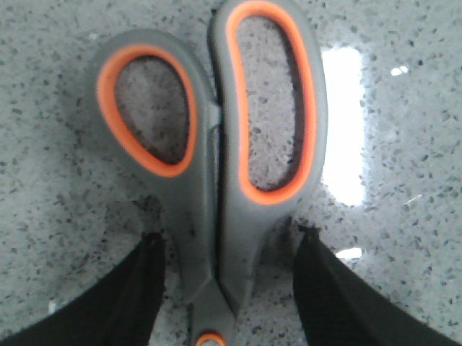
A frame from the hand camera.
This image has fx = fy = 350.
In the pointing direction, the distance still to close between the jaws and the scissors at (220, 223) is 0.010 metres.
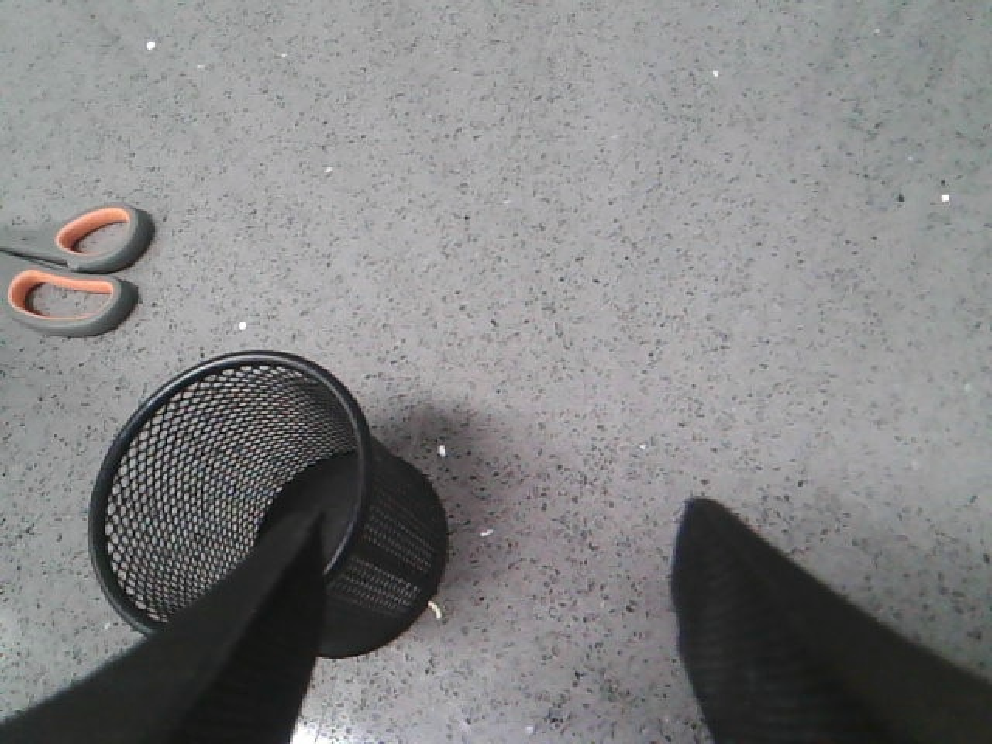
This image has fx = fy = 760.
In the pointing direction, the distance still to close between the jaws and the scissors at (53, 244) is 0.317 metres.
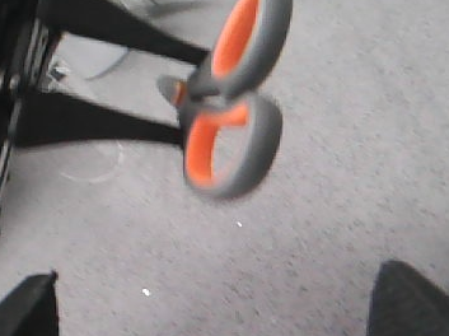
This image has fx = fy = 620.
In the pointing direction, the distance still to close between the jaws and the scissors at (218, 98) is 0.139 metres.
